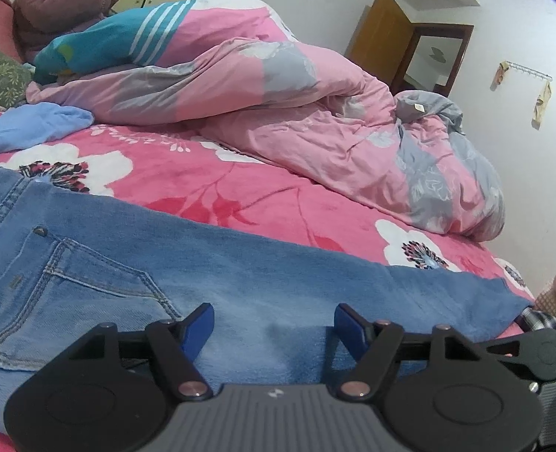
The distance between the lens and the surface at column 383, row 415 is 4.8 centimeters.
By my estimate, the surface at column 472, row 130 is 153.8 centimeters from the camera.
The image puts the surface at column 366, row 362 at a depth of 7.0 centimeters.
The surface at column 139, row 247 lies at roughly 19.2 centimeters from the camera.
